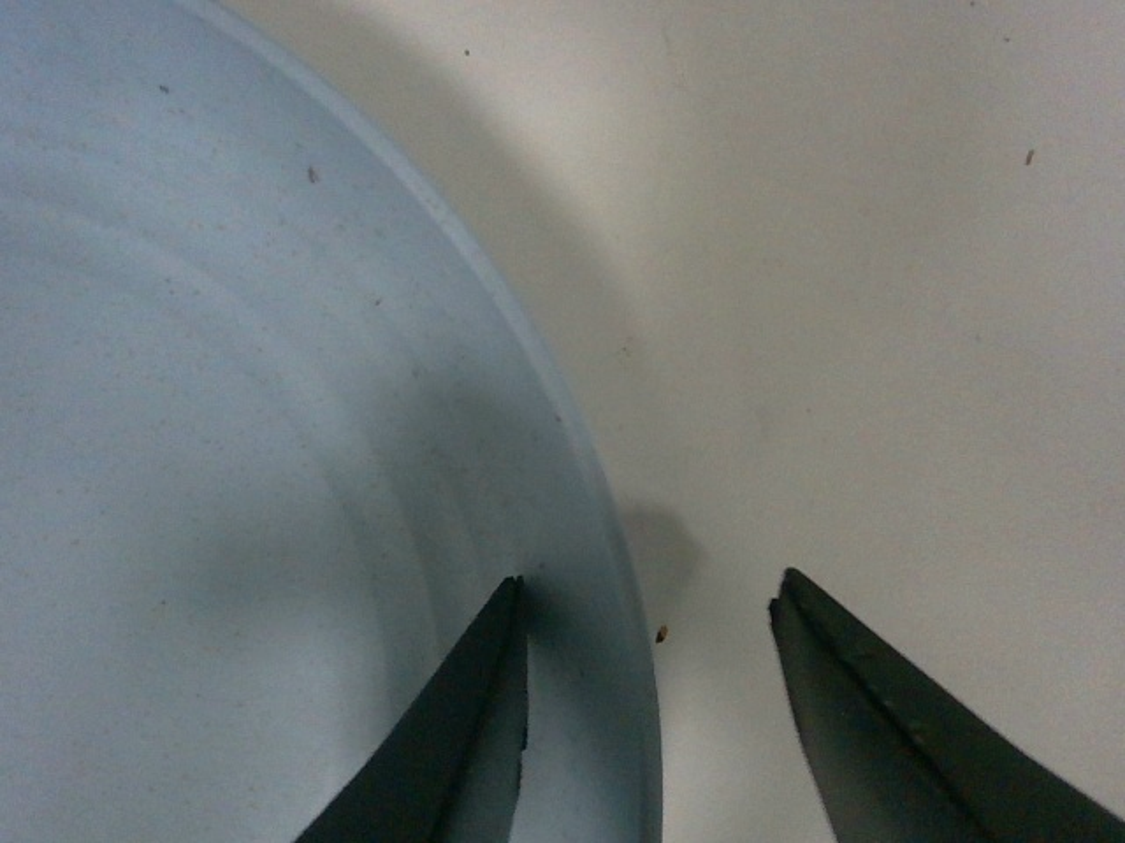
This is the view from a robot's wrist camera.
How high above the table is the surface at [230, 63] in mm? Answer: Its height is 18 millimetres.
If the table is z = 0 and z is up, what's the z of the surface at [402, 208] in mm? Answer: It's 18 millimetres up.
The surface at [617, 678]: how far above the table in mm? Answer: It's 17 millimetres up.
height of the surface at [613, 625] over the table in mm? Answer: Its height is 18 millimetres.
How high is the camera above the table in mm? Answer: It's 102 millimetres up.
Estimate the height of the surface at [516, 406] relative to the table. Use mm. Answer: It's 15 millimetres up.
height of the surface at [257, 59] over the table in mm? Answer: Its height is 20 millimetres.
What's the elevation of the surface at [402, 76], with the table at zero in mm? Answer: Its height is 0 millimetres.
